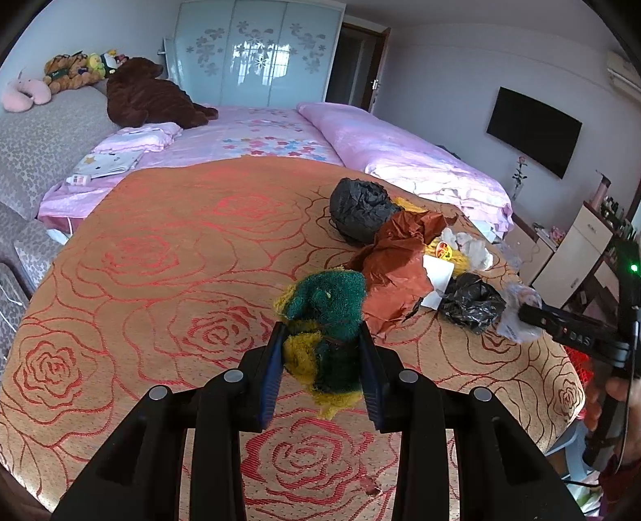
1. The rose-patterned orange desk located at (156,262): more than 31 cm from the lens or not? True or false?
false
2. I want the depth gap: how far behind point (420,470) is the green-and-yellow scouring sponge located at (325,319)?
It's 6.6 cm farther away.
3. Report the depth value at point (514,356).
18.4 cm, roughly.
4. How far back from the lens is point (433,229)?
Somewhere near 15.3 cm.
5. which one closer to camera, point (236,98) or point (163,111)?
It's point (163,111).
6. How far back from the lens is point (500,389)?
Estimated at 15.4 cm.
